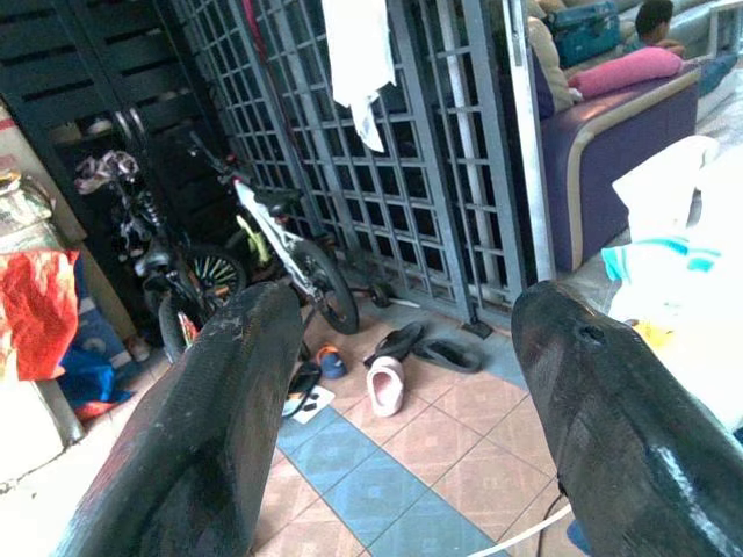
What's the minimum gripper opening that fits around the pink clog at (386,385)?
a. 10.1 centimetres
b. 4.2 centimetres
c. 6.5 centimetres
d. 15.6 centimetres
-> a.
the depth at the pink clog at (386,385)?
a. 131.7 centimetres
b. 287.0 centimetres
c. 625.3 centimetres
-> a.
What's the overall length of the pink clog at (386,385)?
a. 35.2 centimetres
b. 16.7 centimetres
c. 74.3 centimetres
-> b.
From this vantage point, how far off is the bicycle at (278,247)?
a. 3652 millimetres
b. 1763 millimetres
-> b.
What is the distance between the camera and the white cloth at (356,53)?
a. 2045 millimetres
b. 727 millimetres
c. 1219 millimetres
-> c.
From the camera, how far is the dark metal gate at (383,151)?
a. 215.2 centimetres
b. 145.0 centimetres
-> b.
